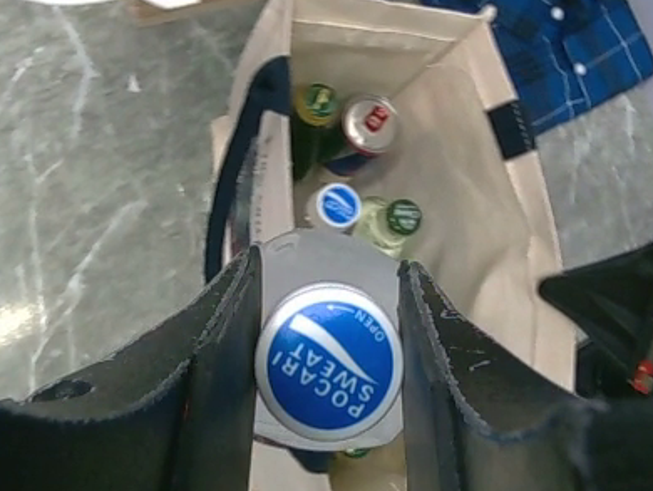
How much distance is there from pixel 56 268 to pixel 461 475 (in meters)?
0.57

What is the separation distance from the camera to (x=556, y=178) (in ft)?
2.45

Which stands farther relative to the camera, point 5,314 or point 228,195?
point 5,314

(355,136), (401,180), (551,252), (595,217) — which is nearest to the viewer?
(551,252)

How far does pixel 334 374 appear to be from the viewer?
121mm

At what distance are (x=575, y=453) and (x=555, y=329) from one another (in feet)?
1.33

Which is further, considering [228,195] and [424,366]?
[228,195]

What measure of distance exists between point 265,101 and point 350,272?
252 millimetres

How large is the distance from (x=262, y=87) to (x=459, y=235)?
217mm

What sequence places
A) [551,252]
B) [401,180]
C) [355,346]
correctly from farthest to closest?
1. [401,180]
2. [551,252]
3. [355,346]

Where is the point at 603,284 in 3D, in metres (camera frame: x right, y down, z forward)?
(0.162, 0.023, 0.376)

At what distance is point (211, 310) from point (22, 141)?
0.53 metres

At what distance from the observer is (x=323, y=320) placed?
119 mm

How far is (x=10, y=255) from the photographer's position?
550 millimetres

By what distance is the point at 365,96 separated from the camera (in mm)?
525

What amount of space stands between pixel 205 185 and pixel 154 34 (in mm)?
156

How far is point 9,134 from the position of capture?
56.7 cm

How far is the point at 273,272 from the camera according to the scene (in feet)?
0.45

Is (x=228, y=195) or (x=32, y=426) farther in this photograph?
(x=228, y=195)

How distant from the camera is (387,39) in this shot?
0.44 meters

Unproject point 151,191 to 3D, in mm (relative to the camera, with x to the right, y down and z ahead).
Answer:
(-156, -49, 596)

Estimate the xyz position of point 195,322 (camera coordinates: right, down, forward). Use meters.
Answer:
(-0.020, 0.011, 0.101)

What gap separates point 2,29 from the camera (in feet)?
1.91
